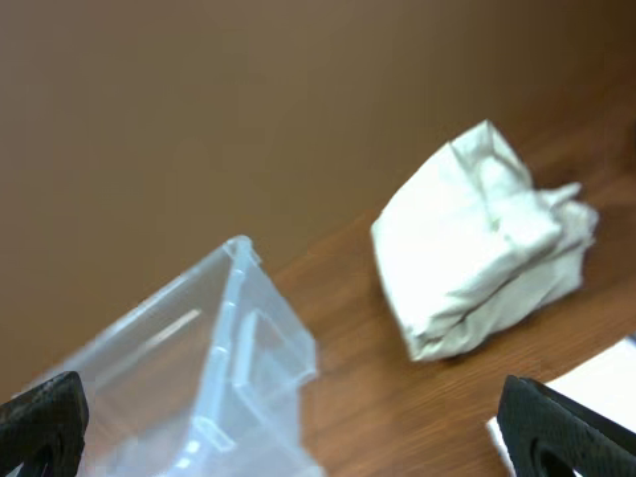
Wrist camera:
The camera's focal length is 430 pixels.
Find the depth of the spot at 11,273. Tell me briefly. The depth of the spot at 11,273 is 63.9 cm.
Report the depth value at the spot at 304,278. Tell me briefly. The camera is separated from the spot at 304,278 by 58.2 cm.
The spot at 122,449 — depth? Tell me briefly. The camera is separated from the spot at 122,449 by 53.2 cm.
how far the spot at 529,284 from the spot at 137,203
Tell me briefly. Measured in 3D, the distance from the spot at 529,284 to the spot at 137,203 is 51.0 cm.
